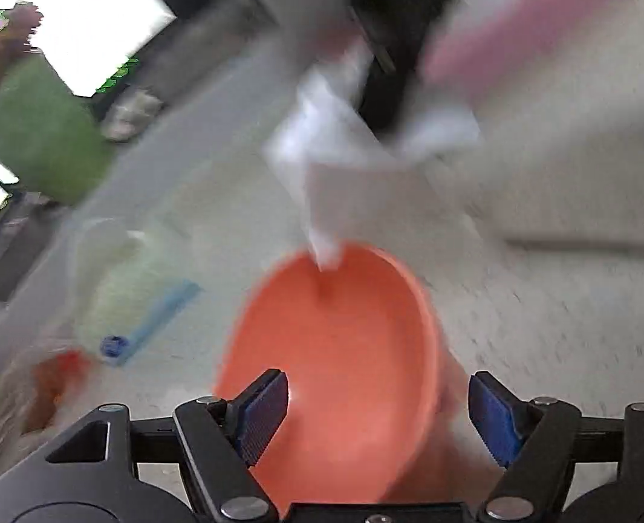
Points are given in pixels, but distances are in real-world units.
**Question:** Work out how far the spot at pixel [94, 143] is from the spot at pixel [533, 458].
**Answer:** 50.5 cm.

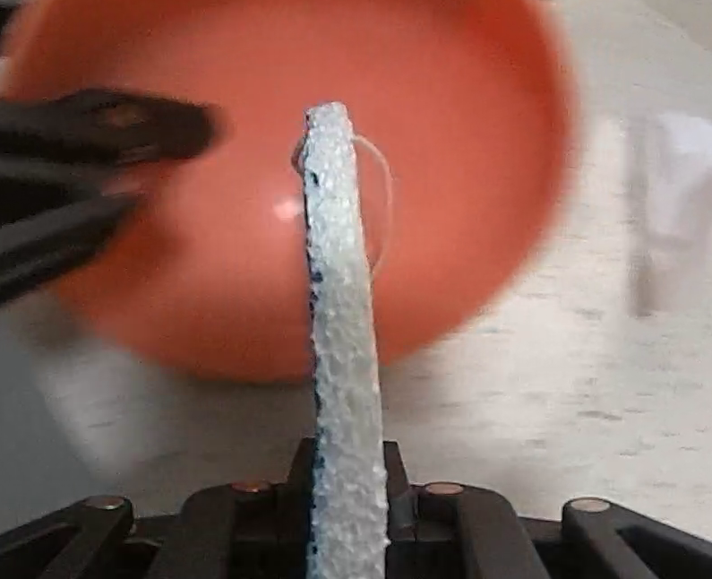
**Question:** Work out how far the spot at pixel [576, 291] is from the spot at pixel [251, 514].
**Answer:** 17.5 cm.

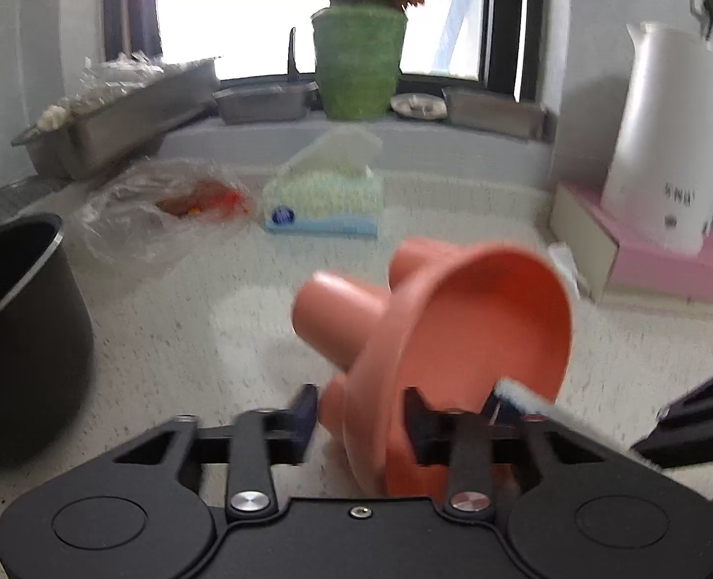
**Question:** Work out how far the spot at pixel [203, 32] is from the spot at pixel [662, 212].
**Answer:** 80.3 cm.

